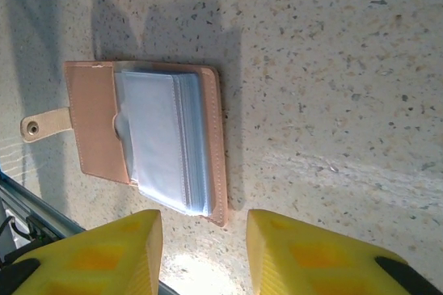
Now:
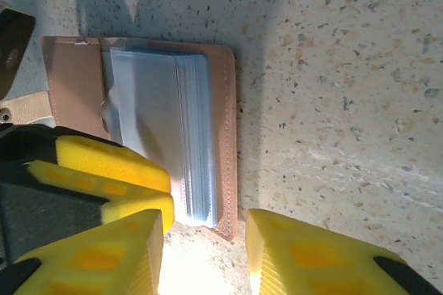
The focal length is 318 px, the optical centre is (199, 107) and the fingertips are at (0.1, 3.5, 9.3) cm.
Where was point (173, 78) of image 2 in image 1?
[172, 93]
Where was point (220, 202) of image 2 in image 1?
[213, 194]
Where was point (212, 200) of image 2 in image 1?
[206, 192]
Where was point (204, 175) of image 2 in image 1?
[199, 172]
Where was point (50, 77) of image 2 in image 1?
[71, 95]
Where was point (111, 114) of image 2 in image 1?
[123, 124]
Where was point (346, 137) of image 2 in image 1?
[303, 133]
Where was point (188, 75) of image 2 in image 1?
[184, 90]
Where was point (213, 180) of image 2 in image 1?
[206, 175]
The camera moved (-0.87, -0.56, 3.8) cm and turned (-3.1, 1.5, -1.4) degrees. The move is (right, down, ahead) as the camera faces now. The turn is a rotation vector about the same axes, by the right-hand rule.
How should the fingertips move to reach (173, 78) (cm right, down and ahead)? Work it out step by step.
In image 1: (172, 93)
Lens distortion: small
Without the rotation = (172, 93) rotated by (3.1, -1.5, 1.4) degrees = (164, 75)
Disparity in x = 164 - 173 = -9 px, too small to triangulate
Depth by eye: about 15.3 cm
Right of the camera = (x - centre x) * depth / focal length = (173 - 199) * 15.3 / 318 = -1.3 cm
Down from the camera = (y - centre y) * depth / focal length = (78 - 107) * 15.3 / 318 = -1.4 cm
Offset = (right, down, depth) - fingertips = (-1.3, -1.4, 15.3) - (0.1, 3.5, 9.3) = (-1.4, -4.9, 6.0) cm
Between the fingers? no
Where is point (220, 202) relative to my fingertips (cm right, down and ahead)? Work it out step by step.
In image 1: (213, 194)
Lens distortion: small
Without the rotation = (213, 194) rotated by (3.1, -1.5, 1.4) degrees = (203, 176)
Disparity in y = 176 - 202 = -26 px
Pixels from centre = 176 - 107 = 69 px
Depth = (focal length * move down - pixels from centre * move ahead) / disparity = (318 * (-0.56) - 69 * 3.8) / (-26) = (-178.08 - 262.2) / (-26) = -440.28 / (-26) = 16.9 cm
Right of the camera = (x - centre x) * depth / focal length = (220 - 199) * 16.9 / 318 = 1.1 cm
Down from the camera = (y - centre y) * depth / focal length = (202 - 107) * 16.9 / 318 = 5.0 cm
Offset = (right, down, depth) - fingertips = (1.1, 5.0, 16.9) - (0.1, 3.5, 9.3) = (1.0, 1.5, 7.6) cm
Between the fingers? no
